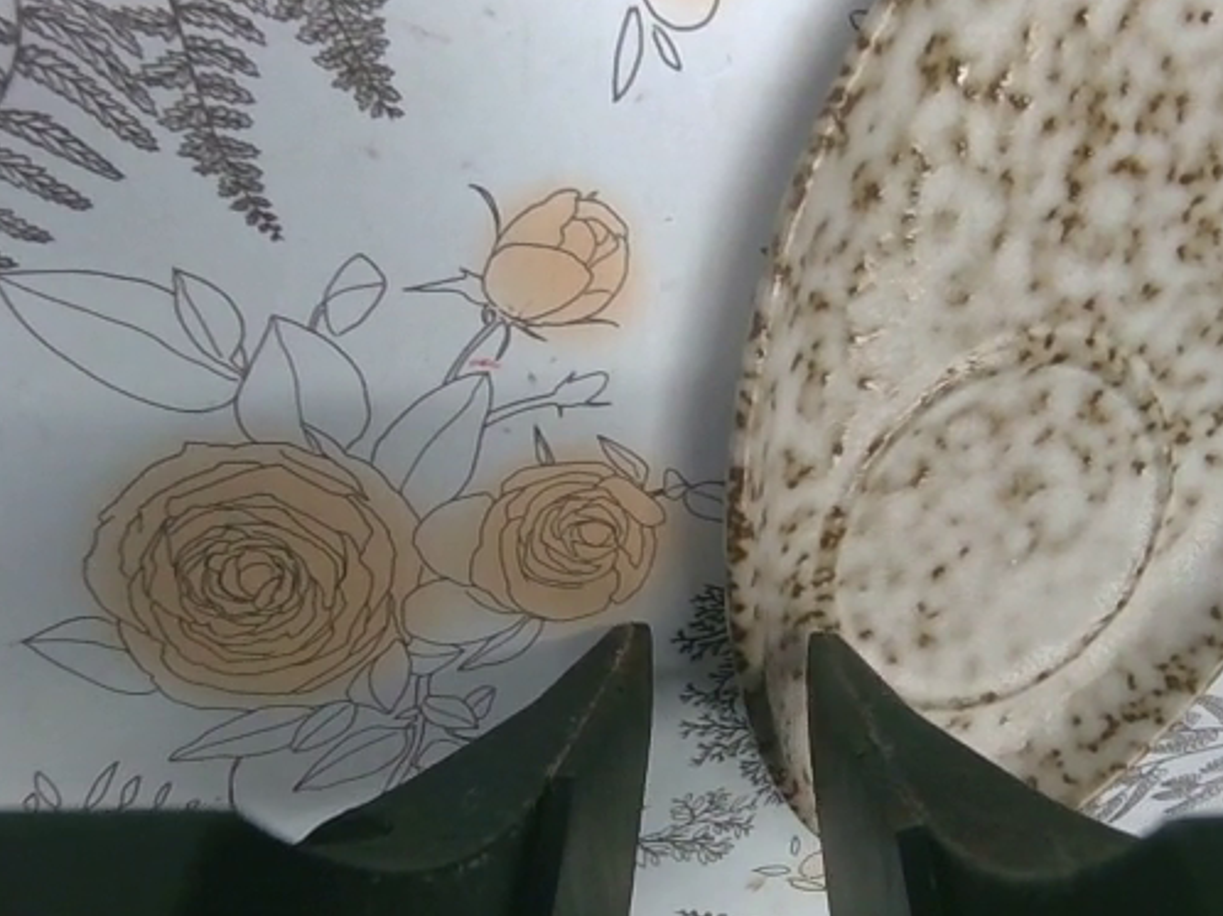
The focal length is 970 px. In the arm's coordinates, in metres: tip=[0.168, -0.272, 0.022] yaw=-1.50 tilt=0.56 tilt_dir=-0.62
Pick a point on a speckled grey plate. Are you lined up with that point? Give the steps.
Speckled grey plate: at (1106, 251)
Going straight down, the gripper lands at: (725, 653)
Error right in the image ≈ 0.058 m
Error up in the image ≈ 0.058 m
Image right, in the arm's axes = (cos(yaw), sin(yaw)) = (cos(-1.50), sin(-1.50)) = (0.071, -0.997)
Image up, in the arm's axes = (-sin(yaw), cos(yaw)) = (0.997, 0.071)
Move = error right × image right + error up × image up = 0.058 × (0.071, -0.997) + 0.058 × (0.997, 0.071) = (0.062, -0.054) m
Goal = tip + move = (0.168, -0.272) + (0.062, -0.054) = (0.230, -0.326) m
Distance to move = √(0.062² + (-0.054)²) = 0.082 m
Lined up (within 0.02 m)? 0.082 ≥ 0.02, so no
